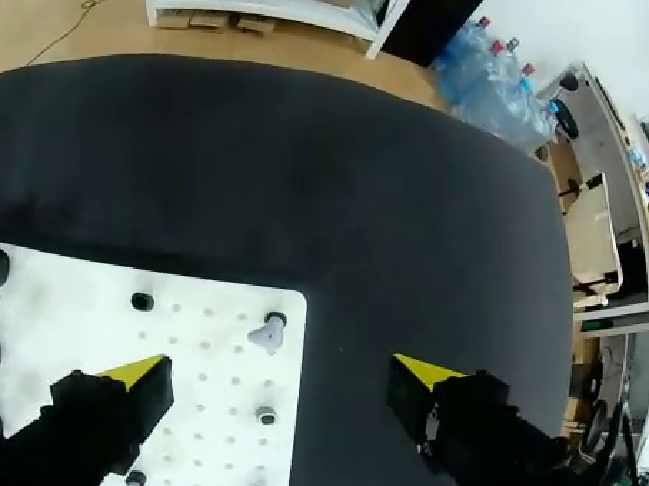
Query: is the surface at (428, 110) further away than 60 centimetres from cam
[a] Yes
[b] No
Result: [b] No
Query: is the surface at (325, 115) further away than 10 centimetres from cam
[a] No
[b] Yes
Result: [b] Yes
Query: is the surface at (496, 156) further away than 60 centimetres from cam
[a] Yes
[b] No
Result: [b] No
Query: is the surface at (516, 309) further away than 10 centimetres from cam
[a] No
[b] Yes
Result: [b] Yes
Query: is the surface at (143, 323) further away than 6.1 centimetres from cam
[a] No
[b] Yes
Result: [b] Yes
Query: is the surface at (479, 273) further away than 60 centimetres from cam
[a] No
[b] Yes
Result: [a] No
